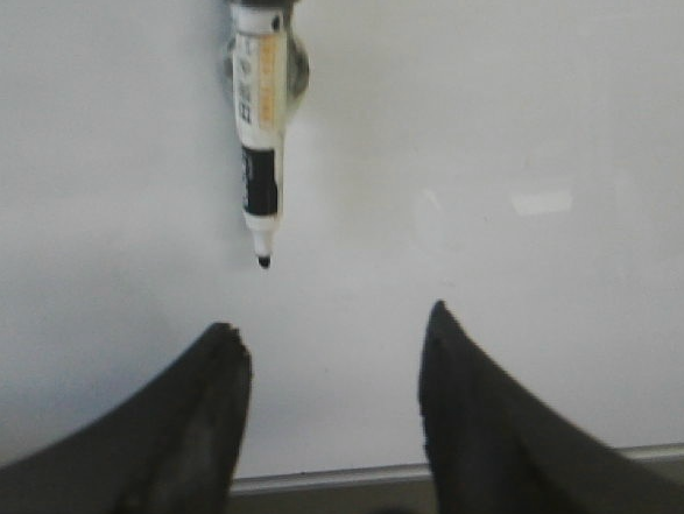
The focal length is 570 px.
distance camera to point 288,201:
229 millimetres
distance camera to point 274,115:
180 millimetres
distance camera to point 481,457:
86 millimetres
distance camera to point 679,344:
298 millimetres
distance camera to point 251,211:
201 millimetres
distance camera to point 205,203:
227 millimetres
